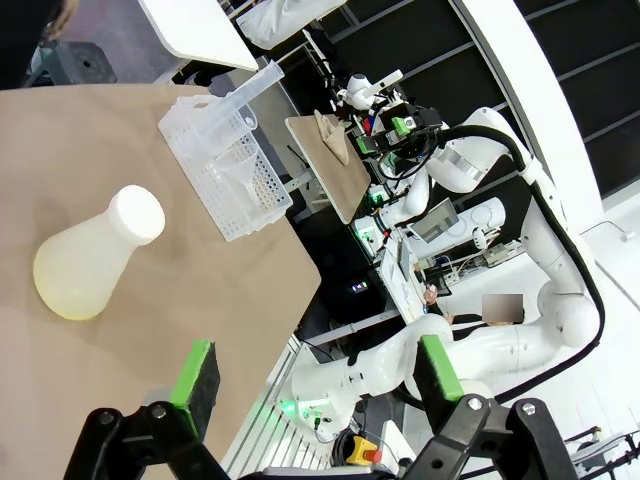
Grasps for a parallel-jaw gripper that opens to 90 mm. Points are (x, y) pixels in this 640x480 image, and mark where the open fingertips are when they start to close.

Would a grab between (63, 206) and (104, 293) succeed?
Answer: No

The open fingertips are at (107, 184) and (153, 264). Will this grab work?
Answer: Yes

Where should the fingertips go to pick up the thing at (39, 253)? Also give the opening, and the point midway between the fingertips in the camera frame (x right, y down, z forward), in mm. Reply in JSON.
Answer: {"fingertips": [[95, 195], [150, 258]], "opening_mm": 78, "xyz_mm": [-177, -16, 294]}

